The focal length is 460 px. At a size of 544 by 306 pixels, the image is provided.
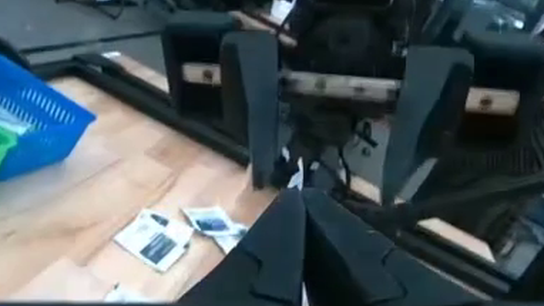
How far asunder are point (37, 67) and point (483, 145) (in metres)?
0.573

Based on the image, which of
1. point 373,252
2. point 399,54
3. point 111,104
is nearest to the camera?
point 373,252

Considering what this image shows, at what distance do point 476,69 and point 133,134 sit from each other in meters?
0.478

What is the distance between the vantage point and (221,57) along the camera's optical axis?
228 mm

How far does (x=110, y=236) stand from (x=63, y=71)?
34.6 cm

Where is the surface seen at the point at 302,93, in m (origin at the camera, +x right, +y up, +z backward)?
(0.015, 0.031, -0.236)

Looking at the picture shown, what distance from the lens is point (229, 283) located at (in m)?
0.063

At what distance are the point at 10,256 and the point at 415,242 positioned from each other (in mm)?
504

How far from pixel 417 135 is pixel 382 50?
0.060 meters

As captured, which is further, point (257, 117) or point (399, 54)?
point (399, 54)

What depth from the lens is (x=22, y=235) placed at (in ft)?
1.228

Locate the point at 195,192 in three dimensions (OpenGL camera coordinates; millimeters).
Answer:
(-91, -47, -549)

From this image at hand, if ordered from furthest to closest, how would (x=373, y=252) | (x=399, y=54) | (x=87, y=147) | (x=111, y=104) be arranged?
(x=111, y=104)
(x=87, y=147)
(x=399, y=54)
(x=373, y=252)

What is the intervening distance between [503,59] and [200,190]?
40.9 cm

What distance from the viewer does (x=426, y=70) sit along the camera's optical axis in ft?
0.671

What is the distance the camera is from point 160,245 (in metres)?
0.440

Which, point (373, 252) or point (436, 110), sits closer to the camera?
point (373, 252)

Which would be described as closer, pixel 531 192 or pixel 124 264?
pixel 124 264

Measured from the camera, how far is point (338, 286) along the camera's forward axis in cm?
7.5

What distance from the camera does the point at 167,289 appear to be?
1.294 feet

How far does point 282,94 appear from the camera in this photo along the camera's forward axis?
0.788 feet

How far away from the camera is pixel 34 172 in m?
0.451

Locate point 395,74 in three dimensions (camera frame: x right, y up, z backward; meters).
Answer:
(0.062, 0.040, -0.235)
